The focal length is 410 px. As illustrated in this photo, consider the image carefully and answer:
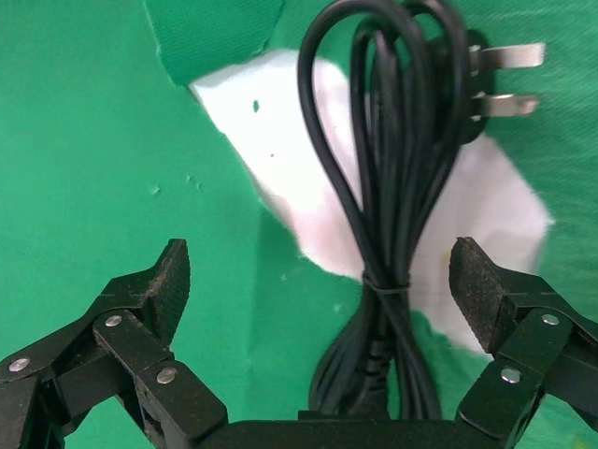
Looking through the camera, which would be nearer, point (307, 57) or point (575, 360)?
point (575, 360)

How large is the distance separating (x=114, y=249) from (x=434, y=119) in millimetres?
201

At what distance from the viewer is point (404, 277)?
6.61 inches

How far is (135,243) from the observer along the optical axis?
0.800 ft

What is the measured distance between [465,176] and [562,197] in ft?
0.120

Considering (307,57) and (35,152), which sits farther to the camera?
(35,152)

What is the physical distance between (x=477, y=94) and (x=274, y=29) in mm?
94

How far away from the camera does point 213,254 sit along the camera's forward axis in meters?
0.225

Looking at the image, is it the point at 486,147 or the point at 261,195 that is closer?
the point at 486,147

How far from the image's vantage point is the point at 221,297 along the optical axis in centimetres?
23.0

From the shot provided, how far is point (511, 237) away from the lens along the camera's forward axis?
0.169 meters

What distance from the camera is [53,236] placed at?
0.268 m

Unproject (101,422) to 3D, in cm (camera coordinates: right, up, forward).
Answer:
(-14.5, -14.5, 29.2)

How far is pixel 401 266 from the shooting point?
166 millimetres

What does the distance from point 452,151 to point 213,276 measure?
143 mm

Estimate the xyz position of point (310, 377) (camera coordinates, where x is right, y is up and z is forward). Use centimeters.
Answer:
(0.6, -8.4, 22.1)

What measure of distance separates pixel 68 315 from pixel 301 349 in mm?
174

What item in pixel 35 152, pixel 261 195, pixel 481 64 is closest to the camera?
pixel 481 64

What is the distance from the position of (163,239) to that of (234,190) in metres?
0.058

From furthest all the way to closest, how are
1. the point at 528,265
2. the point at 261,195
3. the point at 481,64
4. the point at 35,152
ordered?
the point at 35,152
the point at 261,195
the point at 528,265
the point at 481,64

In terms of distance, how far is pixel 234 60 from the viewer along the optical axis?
19.2 cm

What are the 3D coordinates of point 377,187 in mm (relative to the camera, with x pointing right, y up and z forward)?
(32, 15, 166)

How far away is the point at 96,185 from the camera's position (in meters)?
0.244
